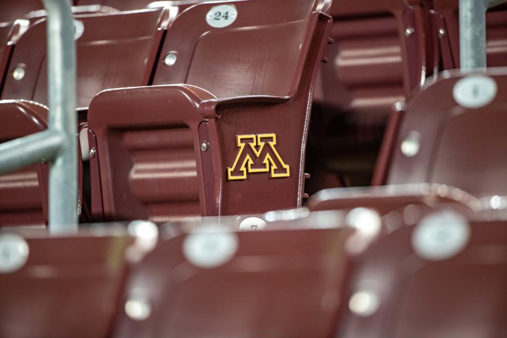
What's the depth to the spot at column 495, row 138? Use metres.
roughly 3.3 metres
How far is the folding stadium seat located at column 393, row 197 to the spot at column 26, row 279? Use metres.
roughly 0.8 metres
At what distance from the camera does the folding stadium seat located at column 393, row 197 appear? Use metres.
roughly 2.6 metres
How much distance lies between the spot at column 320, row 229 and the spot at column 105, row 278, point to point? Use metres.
roughly 0.5 metres
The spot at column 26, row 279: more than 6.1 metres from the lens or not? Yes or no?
no
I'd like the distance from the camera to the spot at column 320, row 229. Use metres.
roughly 2.4 metres
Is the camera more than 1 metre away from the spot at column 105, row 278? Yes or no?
yes
